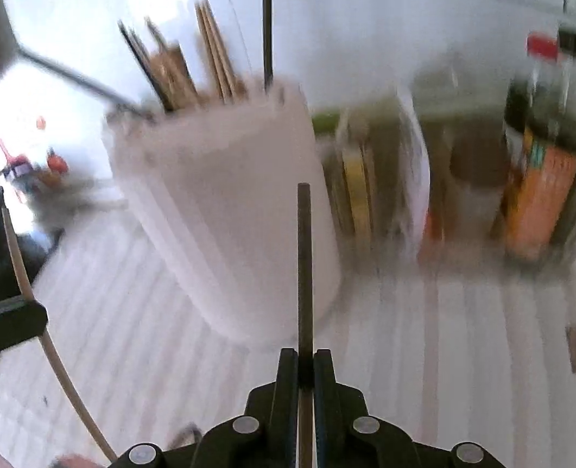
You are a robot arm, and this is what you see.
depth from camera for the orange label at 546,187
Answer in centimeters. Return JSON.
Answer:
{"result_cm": 26.4}
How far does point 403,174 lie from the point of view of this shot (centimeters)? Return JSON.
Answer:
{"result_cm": 32.1}
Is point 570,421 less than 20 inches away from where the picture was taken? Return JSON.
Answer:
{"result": true}
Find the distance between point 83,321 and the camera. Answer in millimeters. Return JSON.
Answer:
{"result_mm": 363}
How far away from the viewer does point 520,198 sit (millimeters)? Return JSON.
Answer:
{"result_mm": 287}
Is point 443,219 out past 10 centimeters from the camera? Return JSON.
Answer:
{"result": true}
